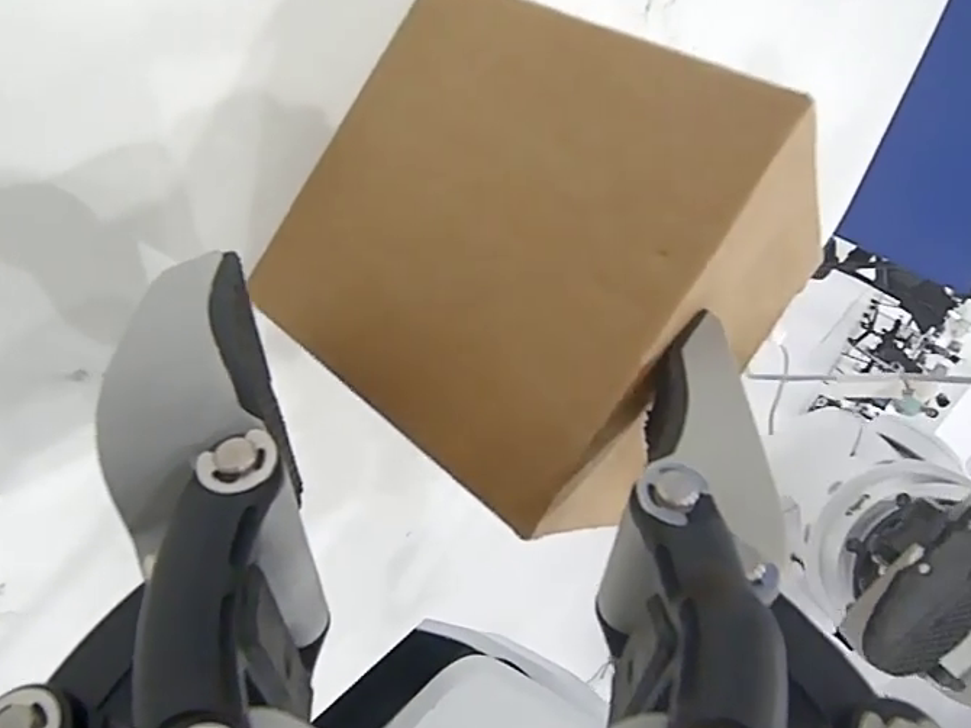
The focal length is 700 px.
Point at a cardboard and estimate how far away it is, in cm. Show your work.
Location: (529, 197)
Edge pixels: (425, 450), (665, 50)
Apparent size = √((665 − 425)² + (450 − 50)²) = 466 px
Real size ≈ 8.2 cm
Distance from the camera = focal length × real size / apparent size = 700 × 8.2 / 466 = 12.3 cm
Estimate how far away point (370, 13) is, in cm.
13.6
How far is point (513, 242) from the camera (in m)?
0.12
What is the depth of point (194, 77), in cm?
11.6
